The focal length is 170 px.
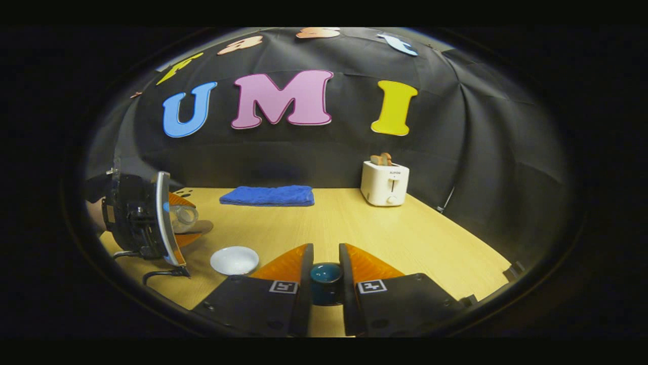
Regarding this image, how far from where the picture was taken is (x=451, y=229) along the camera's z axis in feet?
1.104

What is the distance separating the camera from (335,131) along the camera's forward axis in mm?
574

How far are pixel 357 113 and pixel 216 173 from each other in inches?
26.06

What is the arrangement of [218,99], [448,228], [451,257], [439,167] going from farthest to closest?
[439,167]
[218,99]
[448,228]
[451,257]

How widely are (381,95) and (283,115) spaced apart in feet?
1.268

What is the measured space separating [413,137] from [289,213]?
1.910 feet

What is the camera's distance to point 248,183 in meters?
0.649

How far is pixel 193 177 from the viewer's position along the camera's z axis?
2.006 feet

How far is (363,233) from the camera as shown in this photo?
36.5 centimetres

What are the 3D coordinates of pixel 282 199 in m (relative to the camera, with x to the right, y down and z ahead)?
(-0.144, 0.051, 0.539)

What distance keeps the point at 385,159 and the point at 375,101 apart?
26.1 centimetres

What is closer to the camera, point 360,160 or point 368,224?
point 368,224

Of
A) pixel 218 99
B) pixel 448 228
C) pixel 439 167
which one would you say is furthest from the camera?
pixel 439 167

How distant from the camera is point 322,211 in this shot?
0.492 meters

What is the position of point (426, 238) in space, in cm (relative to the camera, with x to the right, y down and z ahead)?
(24.7, 14.2, 32.1)

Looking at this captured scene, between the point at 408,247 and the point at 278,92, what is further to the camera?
the point at 278,92

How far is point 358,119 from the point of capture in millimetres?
552

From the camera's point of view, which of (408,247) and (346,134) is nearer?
(408,247)

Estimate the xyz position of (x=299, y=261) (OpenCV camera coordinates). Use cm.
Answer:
(-1.8, 6.1, 10.4)

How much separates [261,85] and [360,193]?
2.074 feet

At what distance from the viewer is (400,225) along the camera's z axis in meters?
0.391

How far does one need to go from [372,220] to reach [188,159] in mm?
830

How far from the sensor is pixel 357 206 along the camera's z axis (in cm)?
52.6
